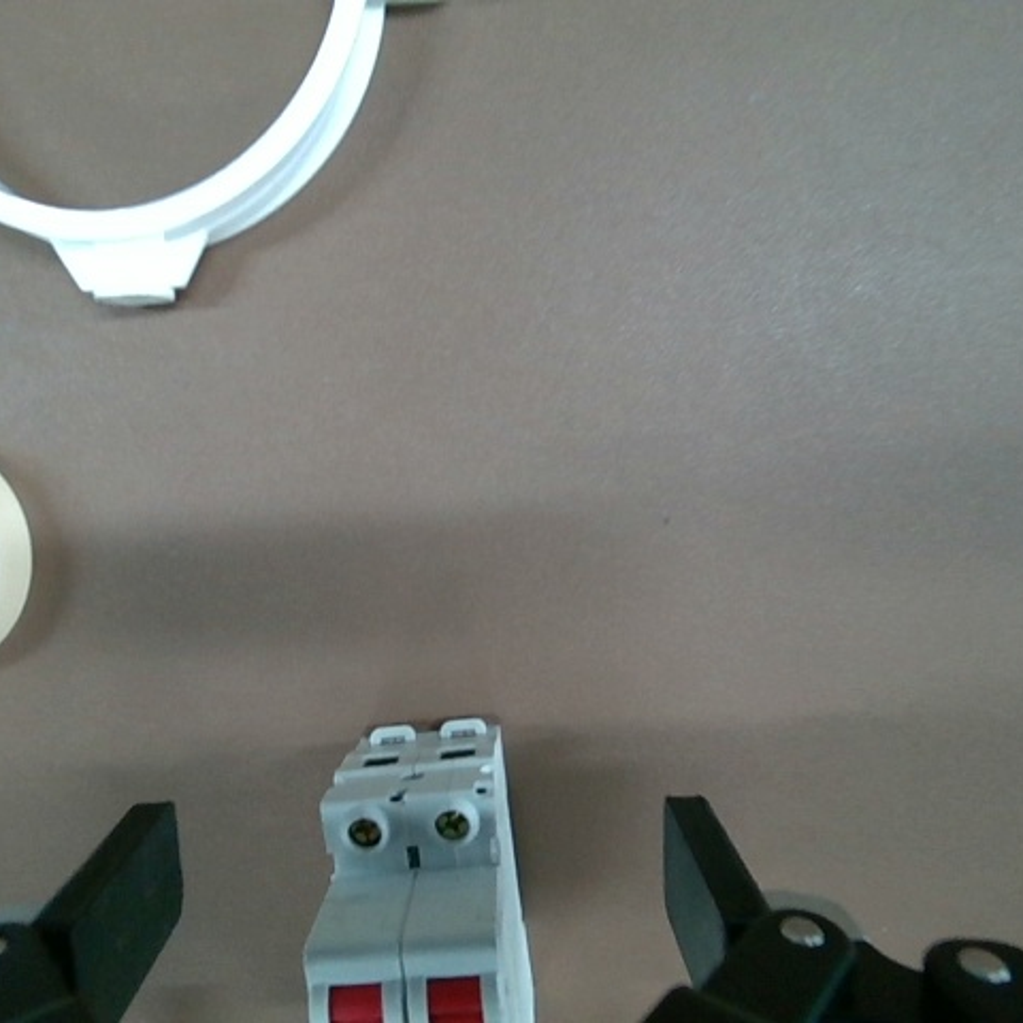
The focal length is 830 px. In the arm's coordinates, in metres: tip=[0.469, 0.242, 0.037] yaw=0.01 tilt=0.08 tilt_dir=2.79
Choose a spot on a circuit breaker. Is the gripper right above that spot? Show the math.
Circuit breaker: pixel (418, 906)
Spot straight below the gripper: (421, 814)
Offset right in the picture ~ 0.001 m
Offset up in the picture ~ -0.012 m
Picture right, in the arm's axes = (cos(yaw), sin(yaw)) = (cos(0.01), sin(0.01)) = (1.000, 0.010)
Picture up, in the arm's axes = (-sin(yaw), cos(yaw)) = (-0.010, 1.000)
Move = offset right * picture right + offset up * picture up = 0.001 * (1.000, 0.010) + (-0.012) * (-0.010, 1.000) = (0.001, -0.012) m
New position = tip + move = (0.469, 0.242) + (0.001, -0.012) = (0.470, 0.230) m
Length of the move = sqrt(0.001**2 + (-0.012)**2) = 0.012 m
Lined up (within 0.02 m)? 0.012 < 0.02, so yes
